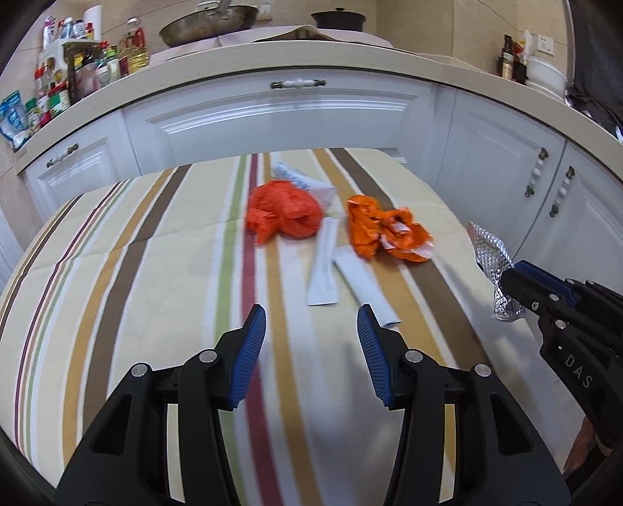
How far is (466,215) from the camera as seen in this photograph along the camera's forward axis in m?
0.576

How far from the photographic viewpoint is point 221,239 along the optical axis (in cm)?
22.9

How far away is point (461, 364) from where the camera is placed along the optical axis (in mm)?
131

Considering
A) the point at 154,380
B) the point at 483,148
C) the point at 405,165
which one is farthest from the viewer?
the point at 405,165

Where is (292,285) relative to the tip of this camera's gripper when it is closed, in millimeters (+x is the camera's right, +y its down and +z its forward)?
(-16, -8, 56)

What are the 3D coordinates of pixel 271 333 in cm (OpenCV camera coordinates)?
(-2.8, 5.6, 15.6)

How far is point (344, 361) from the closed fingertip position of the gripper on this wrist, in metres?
0.042

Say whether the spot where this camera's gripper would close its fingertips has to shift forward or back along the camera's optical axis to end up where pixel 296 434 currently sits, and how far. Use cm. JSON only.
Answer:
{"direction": "back", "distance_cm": 2.4}

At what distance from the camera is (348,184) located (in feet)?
1.000

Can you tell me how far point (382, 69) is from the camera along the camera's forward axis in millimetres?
424

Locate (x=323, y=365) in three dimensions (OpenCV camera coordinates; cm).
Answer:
(0.7, 7.1, 13.9)

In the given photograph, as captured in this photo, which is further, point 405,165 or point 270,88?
point 405,165

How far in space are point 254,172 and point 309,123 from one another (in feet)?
0.823

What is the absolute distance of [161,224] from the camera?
9.91 inches

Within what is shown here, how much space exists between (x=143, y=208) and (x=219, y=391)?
1.068ft

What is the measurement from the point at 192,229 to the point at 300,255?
129mm

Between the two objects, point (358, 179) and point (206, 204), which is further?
point (358, 179)

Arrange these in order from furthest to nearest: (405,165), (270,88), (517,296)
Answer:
1. (405,165)
2. (270,88)
3. (517,296)

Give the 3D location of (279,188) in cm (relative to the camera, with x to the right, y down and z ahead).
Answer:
(-3.0, -5.7, 21.1)

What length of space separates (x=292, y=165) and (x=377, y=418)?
34.2 centimetres

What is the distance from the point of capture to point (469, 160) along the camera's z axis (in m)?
0.507

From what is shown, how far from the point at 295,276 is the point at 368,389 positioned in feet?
0.342

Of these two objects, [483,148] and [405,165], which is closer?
[483,148]

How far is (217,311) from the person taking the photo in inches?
6.62

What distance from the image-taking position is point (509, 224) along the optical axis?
0.432 meters

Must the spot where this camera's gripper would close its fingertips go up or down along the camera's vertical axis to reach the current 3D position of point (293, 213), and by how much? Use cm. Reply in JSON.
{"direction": "up", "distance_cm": 6.6}

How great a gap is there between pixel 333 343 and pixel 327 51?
0.528 metres
